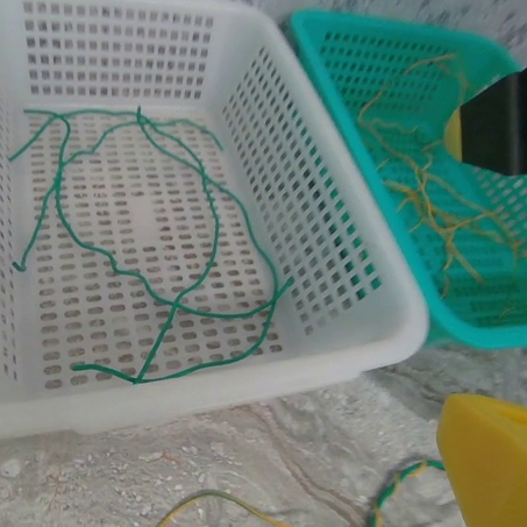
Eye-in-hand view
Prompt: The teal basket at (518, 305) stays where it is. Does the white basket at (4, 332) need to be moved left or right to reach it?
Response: right

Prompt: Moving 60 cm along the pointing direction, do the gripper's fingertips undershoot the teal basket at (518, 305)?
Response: no

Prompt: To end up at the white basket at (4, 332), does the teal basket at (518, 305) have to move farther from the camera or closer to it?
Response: closer

